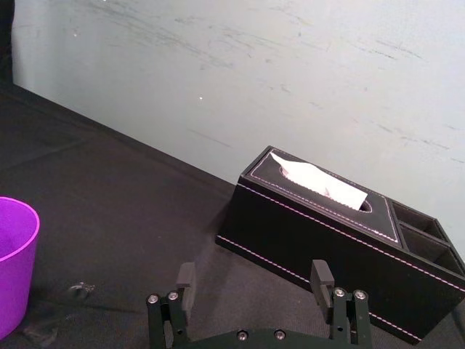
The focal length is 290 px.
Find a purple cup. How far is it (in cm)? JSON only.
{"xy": [19, 225], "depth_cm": 19.4}
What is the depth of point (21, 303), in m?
0.190
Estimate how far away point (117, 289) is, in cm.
24.9
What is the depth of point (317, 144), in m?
0.681
